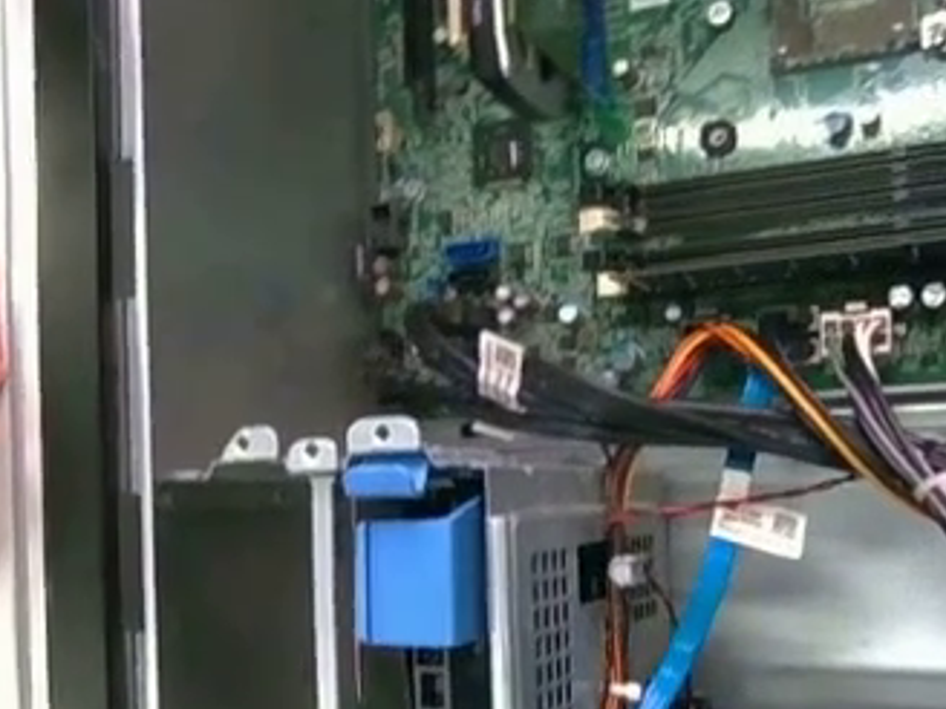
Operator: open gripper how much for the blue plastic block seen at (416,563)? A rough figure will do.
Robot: 27 millimetres wide.
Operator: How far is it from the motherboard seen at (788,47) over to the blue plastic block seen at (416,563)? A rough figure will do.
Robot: Around 212 millimetres.
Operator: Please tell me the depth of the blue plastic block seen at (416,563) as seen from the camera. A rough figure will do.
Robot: 241 millimetres from the camera.
